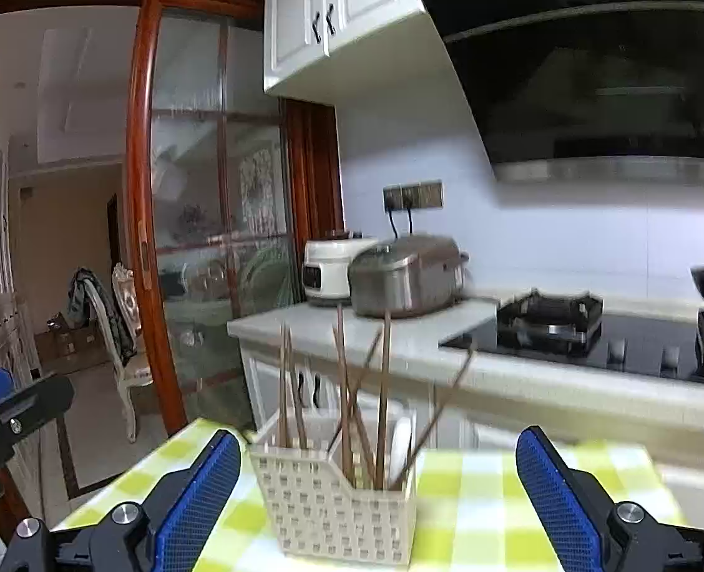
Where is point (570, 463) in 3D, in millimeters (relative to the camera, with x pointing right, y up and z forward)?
(308, -244, 439)

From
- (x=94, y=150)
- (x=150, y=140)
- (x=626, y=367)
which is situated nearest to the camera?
(x=626, y=367)

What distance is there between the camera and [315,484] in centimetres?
31.2

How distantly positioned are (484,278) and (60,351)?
5643 mm

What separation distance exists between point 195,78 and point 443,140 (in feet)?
3.183

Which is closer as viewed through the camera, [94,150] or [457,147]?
[457,147]

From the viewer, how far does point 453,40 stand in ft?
2.725

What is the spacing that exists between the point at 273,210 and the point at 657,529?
5.353ft

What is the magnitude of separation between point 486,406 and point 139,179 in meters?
1.206

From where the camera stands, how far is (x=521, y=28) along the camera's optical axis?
2.311ft

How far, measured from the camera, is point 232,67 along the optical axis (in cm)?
136.6

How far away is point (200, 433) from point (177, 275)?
2.524ft

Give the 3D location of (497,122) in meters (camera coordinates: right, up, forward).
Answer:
(0.380, 0.453, 0.926)

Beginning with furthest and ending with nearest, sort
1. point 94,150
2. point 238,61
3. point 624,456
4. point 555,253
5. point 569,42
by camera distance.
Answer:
point 94,150 → point 238,61 → point 555,253 → point 569,42 → point 624,456

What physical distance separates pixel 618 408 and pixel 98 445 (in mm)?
2756

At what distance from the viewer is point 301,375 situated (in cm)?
101.8

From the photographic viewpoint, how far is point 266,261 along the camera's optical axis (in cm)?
157.7

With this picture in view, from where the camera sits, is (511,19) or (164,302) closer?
(511,19)

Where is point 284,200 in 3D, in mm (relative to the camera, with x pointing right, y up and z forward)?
(-290, 372, 1625)

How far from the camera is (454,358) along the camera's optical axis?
0.678 m

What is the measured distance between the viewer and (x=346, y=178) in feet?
5.262

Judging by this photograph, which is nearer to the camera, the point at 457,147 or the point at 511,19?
the point at 511,19

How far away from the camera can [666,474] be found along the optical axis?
1.280 ft
